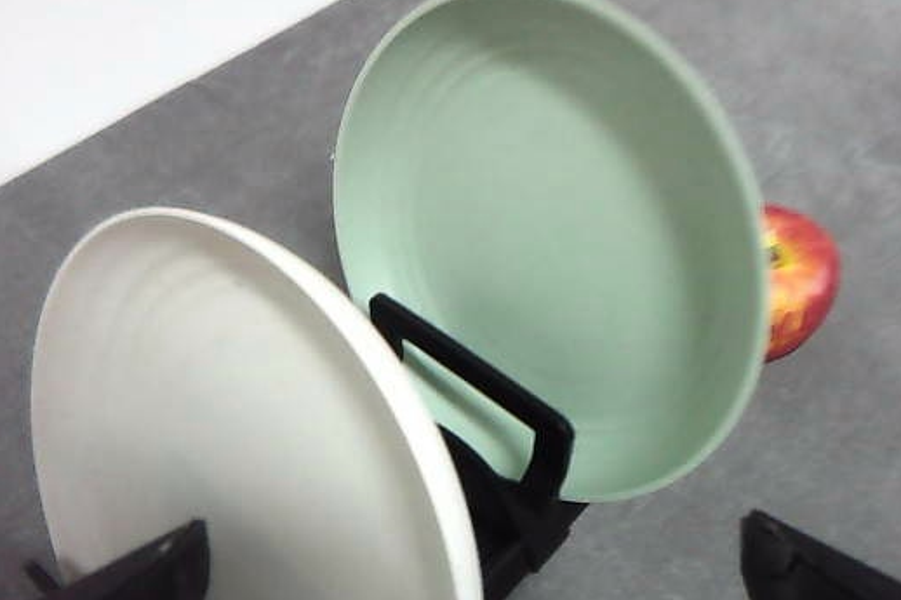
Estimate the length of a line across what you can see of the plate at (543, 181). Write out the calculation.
Real size ≈ 19.3 cm
Opposite edges: (378, 47), (749, 396)
Size in the image = √((749 - 378)² + (396 - 47)²) = 509 px
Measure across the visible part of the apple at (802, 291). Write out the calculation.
Real size ≈ 6.1 cm
Opposite edges: (801, 214), (803, 342)
Size in the image = √((803 - 801)² + (342 - 214)²) = 128 px
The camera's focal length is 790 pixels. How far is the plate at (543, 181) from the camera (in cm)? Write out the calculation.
Distance = focal length × real size / size in the image = 790 × 19.3 / 509 = 30.0 cm
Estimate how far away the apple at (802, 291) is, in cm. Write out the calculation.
Distance = focal length × real size / size in the image = 790 × 6.1 / 128 = 37.6 cm
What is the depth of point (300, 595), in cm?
26.2
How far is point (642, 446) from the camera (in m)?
0.309
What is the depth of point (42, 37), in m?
0.462
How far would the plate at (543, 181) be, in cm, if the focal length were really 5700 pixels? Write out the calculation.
Distance = focal length × real size / size in the image = 5700 × 19.3 / 509 = 216.1 cm
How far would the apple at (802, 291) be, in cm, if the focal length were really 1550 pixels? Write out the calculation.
Distance = focal length × real size / size in the image = 1550 × 6.1 / 128 = 73.9 cm
